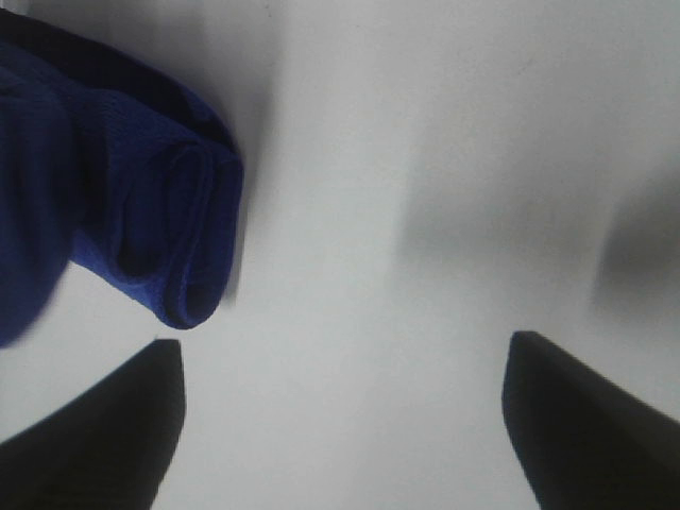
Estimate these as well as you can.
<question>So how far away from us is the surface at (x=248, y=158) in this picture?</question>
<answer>Around 19.4 centimetres.</answer>
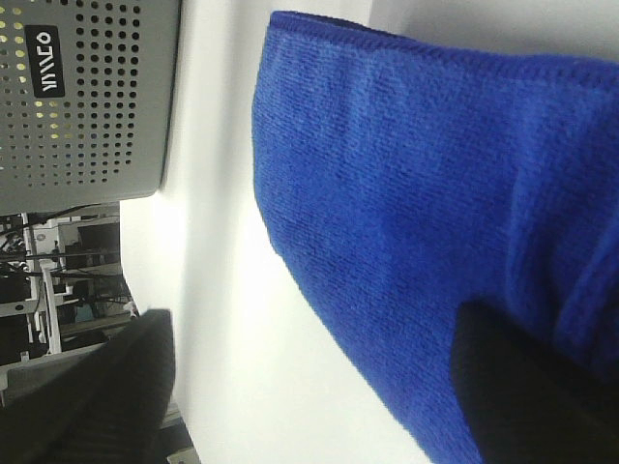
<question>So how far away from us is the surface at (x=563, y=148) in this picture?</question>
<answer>Around 9.7 centimetres.</answer>
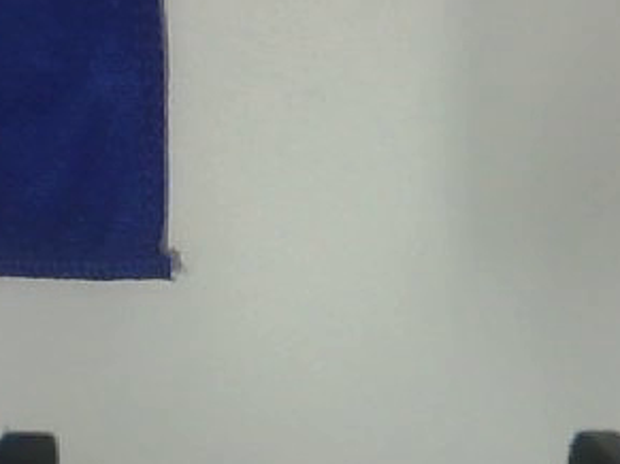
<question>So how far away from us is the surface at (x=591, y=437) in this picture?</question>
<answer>Around 11.3 centimetres.</answer>
